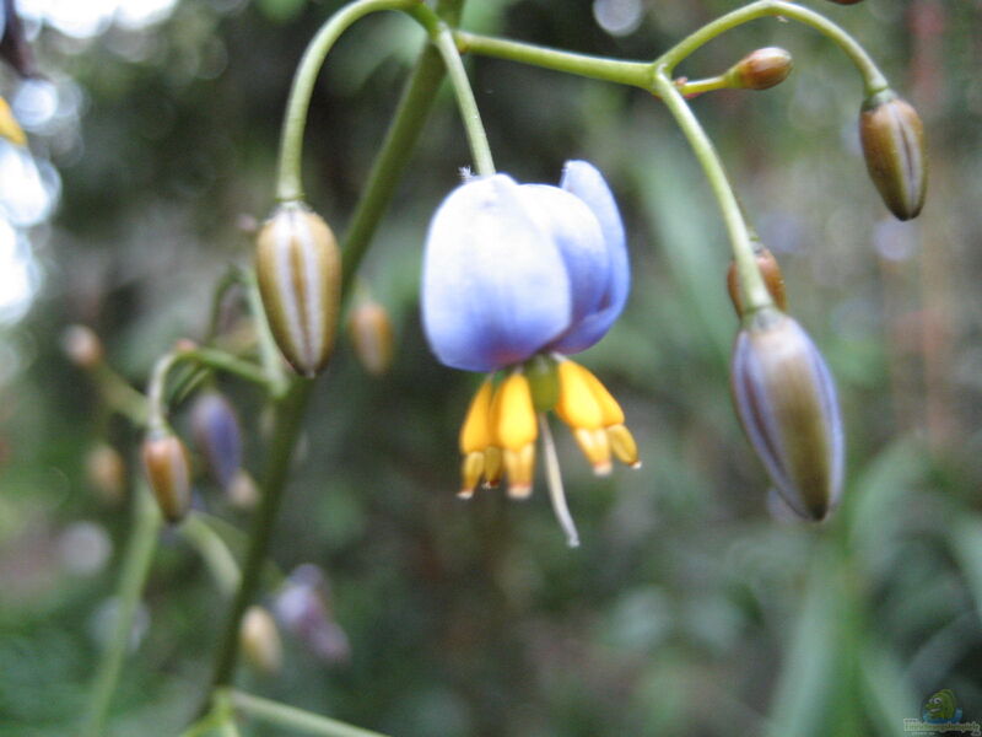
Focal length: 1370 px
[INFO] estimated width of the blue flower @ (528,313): 0.4 inches
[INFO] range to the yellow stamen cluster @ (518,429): 2.7 inches
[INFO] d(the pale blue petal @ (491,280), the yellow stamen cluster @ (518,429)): 0.4 inches
